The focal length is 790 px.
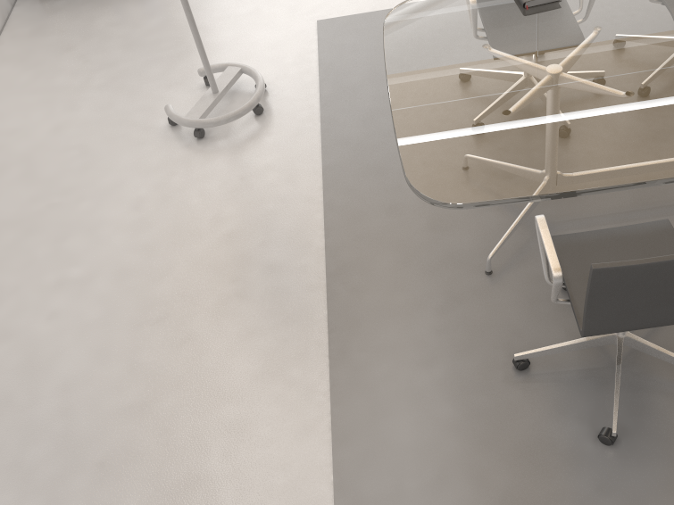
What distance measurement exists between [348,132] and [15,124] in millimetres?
1944

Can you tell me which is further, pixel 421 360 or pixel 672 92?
pixel 421 360

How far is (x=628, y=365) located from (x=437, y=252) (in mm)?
923

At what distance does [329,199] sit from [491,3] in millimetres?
1114

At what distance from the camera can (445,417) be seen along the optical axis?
278 cm

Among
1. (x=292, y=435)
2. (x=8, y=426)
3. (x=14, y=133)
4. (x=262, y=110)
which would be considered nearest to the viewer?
(x=292, y=435)

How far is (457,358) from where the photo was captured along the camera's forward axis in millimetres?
2941

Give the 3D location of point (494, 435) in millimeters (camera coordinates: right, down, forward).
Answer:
(542, 633, 2692)

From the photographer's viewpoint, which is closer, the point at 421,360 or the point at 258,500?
the point at 258,500

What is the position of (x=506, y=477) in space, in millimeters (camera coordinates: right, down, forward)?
(561, 746, 2578)

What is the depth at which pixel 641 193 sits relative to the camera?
132 inches

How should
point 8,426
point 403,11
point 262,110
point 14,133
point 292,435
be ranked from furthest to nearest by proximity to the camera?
point 14,133
point 262,110
point 403,11
point 8,426
point 292,435

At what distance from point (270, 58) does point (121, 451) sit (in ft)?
8.28

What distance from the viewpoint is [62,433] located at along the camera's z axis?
304 centimetres

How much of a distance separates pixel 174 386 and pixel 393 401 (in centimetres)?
86

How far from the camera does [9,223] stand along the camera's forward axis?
3.96m

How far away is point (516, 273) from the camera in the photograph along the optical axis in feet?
10.4

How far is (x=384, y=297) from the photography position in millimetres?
3210

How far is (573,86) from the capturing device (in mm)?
2782

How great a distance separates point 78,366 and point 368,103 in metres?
1.94

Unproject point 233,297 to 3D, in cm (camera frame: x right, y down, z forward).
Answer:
(-43, 19, 336)

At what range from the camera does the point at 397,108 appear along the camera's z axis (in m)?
2.87

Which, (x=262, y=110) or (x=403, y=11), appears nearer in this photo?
(x=403, y=11)
